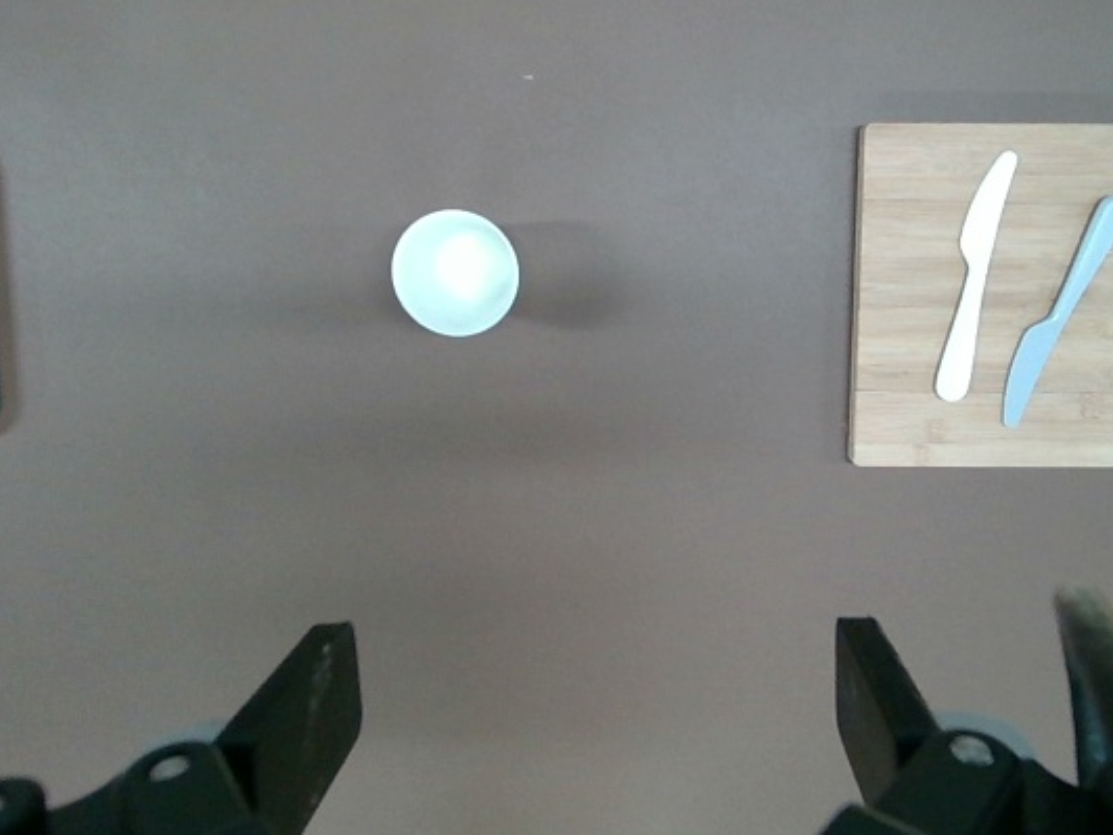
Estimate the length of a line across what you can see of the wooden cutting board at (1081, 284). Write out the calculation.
Physical span ≈ 23.5 cm
Edge pixels: (1081, 126), (1081, 465)
Span in pixels = 465 − 126 = 339 px
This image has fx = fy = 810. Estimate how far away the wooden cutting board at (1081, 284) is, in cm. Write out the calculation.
Depth = focal length × physical span ÷ span in pixels = 810 × 23.5 ÷ 339 = 56.2 cm
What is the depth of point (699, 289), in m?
0.568
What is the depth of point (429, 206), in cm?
56.3
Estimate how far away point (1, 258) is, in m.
0.569
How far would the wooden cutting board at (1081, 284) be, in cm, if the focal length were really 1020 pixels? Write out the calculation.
Depth = focal length × physical span ÷ span in pixels = 1020 × 23.5 ÷ 339 = 70.7 cm
